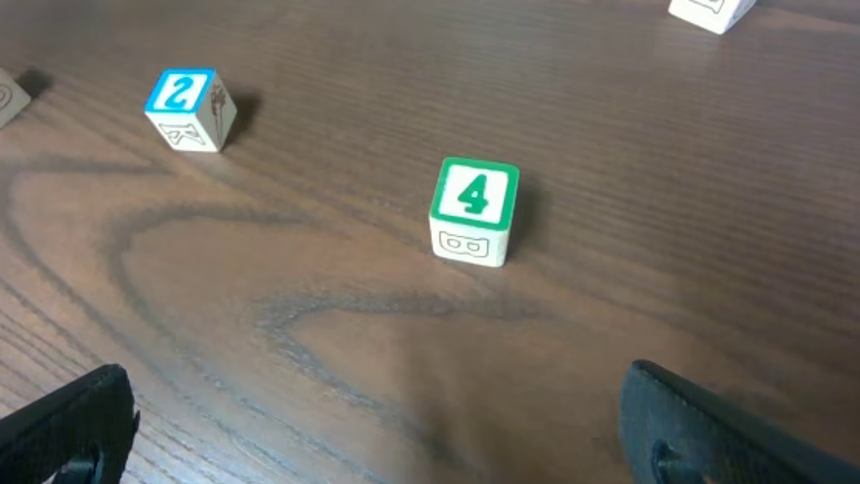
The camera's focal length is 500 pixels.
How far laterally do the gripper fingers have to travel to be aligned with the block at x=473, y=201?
My estimate is 3.9 centimetres right.
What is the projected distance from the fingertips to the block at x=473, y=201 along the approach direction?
10.1 centimetres forward.
